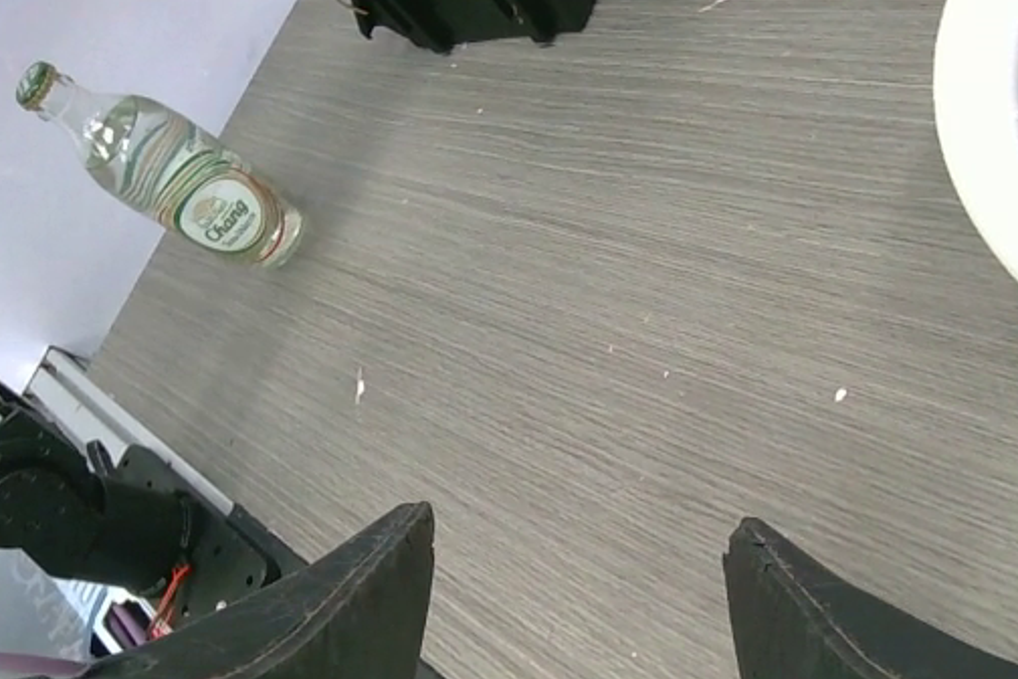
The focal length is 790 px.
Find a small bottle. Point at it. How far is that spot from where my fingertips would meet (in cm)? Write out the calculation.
Where the fingertips would meet: at (576, 533), depth ≈ 14.9 cm
Small bottle: at (140, 150), depth ≈ 45.7 cm
Forward = object depth - fingertip depth = 45.7 - 14.9 = 30.8 cm
Right of the fingertips ≈ -26.0 cm
Down from the fingertips ≈ -18.5 cm
Total distance = √(forward² + right² + down²) = √(30.8² + (-26.0)² + (-18.5)²) = 44.3 cm
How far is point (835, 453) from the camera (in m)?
0.310
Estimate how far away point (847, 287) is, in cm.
32.9
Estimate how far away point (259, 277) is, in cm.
55.5
